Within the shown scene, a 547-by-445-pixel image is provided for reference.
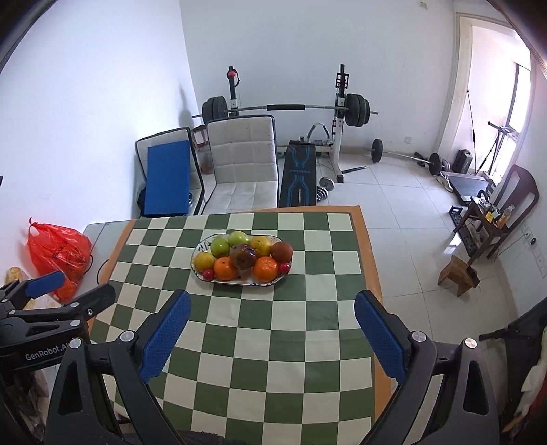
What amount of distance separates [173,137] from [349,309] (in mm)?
1261

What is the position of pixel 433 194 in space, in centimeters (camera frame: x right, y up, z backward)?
(179.2, 42.3, -181.5)

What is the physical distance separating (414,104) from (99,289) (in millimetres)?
2842

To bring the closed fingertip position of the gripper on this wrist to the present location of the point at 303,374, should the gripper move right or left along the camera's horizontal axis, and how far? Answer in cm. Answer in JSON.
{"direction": "right", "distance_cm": 6.7}

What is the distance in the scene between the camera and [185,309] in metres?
0.105

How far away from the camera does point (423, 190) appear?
6.072 feet

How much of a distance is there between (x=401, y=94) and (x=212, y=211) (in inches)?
92.42

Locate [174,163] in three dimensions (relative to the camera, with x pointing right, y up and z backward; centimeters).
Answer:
(-57.4, 40.5, -110.2)

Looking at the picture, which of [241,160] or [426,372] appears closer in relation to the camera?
[426,372]

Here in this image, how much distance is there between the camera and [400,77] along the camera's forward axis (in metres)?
1.506

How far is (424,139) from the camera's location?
2.017 metres

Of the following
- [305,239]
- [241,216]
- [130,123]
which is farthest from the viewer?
[130,123]

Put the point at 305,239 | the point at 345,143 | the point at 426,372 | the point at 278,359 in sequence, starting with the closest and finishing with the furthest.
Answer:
the point at 426,372
the point at 278,359
the point at 305,239
the point at 345,143

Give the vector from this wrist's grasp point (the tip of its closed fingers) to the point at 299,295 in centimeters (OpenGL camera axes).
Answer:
(6.8, -12.2, -37.9)

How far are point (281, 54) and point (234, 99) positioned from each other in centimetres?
69.8

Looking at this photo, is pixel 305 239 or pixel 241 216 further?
pixel 241 216

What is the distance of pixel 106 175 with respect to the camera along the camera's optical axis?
2.879 ft

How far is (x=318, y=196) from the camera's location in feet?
5.665

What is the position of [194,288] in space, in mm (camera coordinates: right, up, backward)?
(-214, -153, -535)

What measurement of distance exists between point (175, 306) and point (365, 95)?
8.160 feet

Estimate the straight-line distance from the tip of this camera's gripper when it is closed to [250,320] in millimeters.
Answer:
390

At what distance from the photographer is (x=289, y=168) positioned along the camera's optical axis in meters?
1.822

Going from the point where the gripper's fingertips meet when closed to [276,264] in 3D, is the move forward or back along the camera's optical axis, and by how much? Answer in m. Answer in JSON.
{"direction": "forward", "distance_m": 0.387}

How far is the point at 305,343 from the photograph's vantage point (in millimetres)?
428

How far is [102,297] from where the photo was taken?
119 mm

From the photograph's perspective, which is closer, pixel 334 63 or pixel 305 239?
pixel 305 239

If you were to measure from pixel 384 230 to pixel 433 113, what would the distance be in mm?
1821
